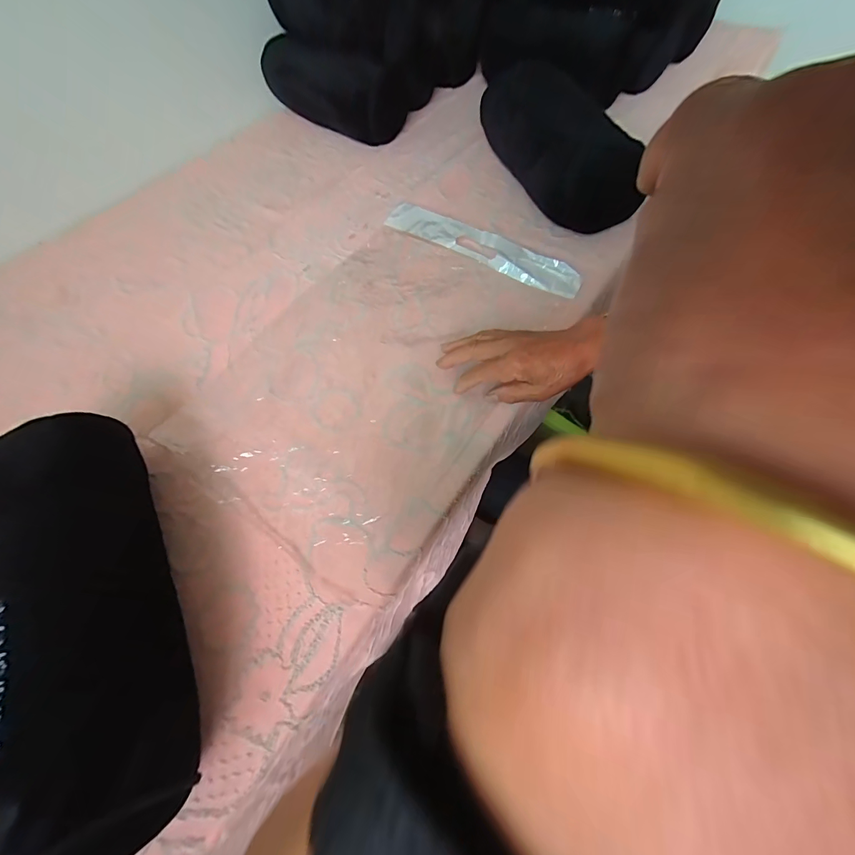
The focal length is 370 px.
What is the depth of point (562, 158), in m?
0.49
